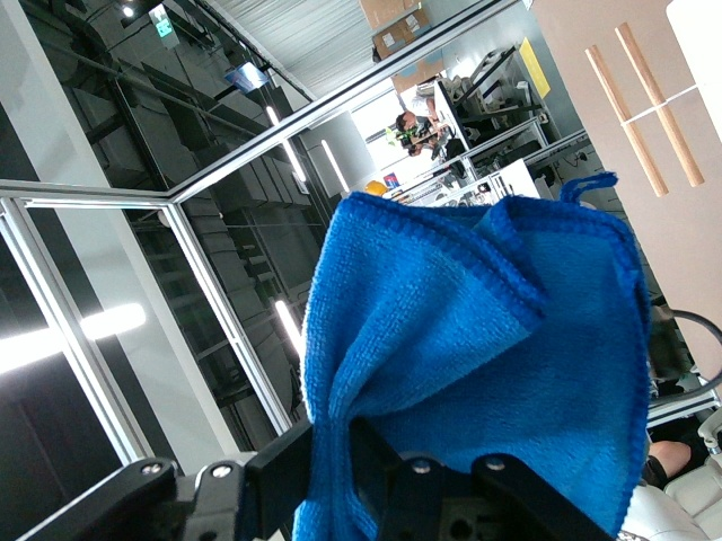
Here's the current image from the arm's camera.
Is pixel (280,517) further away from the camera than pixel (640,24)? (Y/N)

N

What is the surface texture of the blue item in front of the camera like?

Fuzzy, with small loops

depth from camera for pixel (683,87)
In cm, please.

68.4 centimeters

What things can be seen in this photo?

A blue cloth, a black gripper, a metal frame, light tubes, cardboard boxes, wooden rods and a person in the background.

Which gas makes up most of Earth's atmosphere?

Nitrogen

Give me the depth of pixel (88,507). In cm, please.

8.6 centimeters

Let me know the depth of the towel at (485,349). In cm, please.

12.5 centimeters

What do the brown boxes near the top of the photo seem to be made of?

Cardboard

